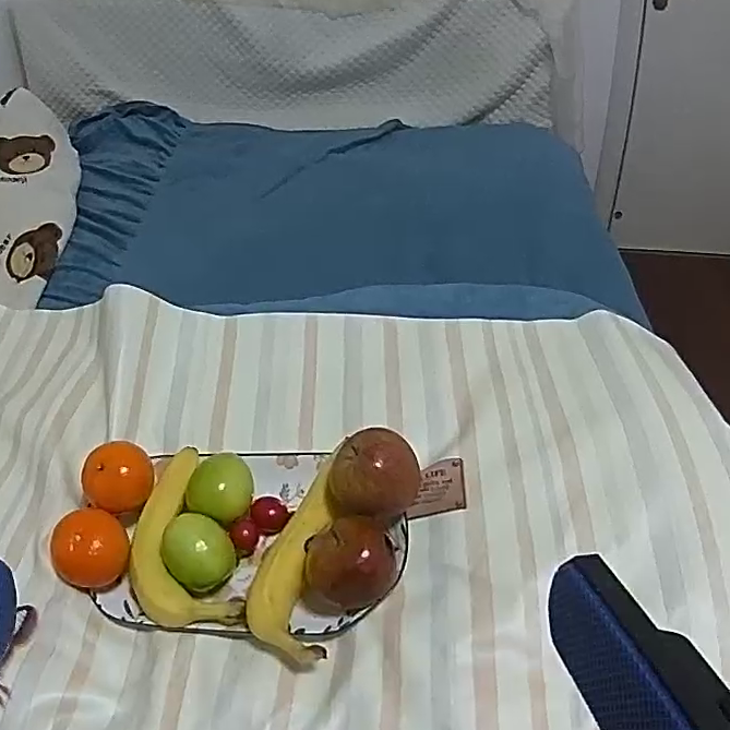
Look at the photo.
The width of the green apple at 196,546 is 6.2 cm.
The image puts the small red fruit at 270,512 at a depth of 54.4 cm.
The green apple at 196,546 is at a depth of 50.5 cm.
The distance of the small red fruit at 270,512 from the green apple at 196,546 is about 7.1 cm.
